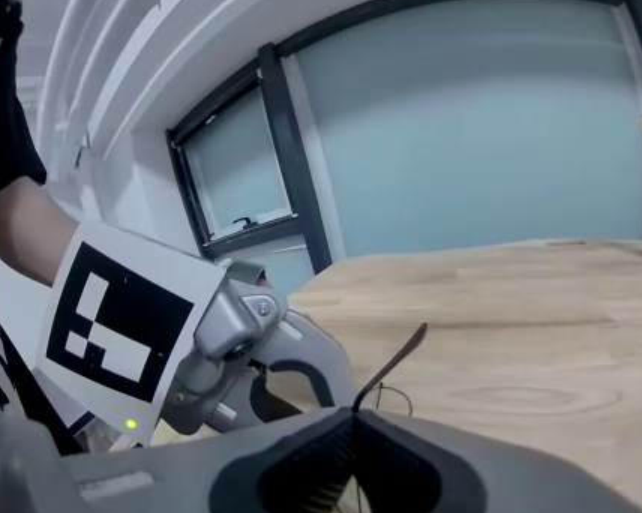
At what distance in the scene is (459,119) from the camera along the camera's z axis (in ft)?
2.556

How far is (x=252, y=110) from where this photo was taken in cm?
118.9

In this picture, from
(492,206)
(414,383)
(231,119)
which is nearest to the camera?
(414,383)

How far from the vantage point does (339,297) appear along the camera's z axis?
448 millimetres

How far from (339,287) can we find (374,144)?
2.493 feet

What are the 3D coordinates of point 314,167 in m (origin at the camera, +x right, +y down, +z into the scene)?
(-0.038, -0.449, 1.138)

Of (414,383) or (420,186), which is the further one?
(420,186)

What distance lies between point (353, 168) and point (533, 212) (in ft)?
2.672

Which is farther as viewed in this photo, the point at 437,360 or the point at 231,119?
the point at 231,119

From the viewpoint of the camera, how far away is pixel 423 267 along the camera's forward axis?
0.491 m

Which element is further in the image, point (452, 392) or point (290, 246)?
point (290, 246)

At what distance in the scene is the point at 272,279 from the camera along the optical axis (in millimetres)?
1467

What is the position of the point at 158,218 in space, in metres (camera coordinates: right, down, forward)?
(-1.081, -0.286, 1.388)

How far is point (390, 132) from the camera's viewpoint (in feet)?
3.037

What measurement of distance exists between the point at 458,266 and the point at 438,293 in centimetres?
14.2

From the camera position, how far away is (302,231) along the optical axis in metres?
1.153

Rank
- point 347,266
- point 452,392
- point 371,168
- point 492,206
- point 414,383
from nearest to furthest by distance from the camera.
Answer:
point 452,392
point 414,383
point 347,266
point 492,206
point 371,168

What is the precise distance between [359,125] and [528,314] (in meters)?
1.019

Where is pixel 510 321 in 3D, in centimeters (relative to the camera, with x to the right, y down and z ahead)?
(23.5, 7.3, 21.5)

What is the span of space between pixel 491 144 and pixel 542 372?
96.1cm

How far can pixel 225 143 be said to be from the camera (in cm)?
134.7

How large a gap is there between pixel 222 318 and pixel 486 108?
112.6 centimetres

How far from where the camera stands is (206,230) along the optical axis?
5.275 feet
